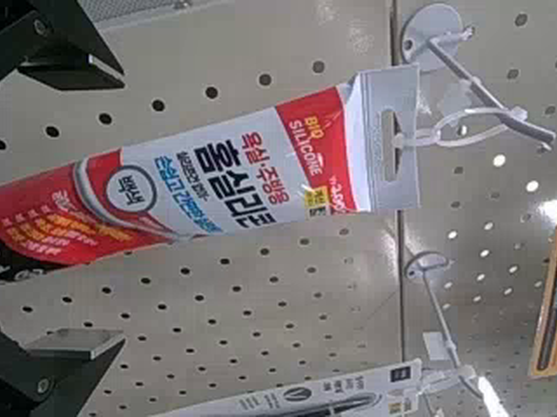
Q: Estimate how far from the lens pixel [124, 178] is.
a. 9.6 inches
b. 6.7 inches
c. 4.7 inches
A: c
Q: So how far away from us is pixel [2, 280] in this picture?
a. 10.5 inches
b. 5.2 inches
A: b
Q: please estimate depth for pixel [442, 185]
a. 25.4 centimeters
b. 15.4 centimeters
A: a
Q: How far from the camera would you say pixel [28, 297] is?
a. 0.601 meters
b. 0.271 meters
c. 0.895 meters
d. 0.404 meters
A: b
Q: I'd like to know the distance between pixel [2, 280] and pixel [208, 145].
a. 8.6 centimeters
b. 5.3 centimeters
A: a
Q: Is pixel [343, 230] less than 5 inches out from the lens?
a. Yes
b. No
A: b
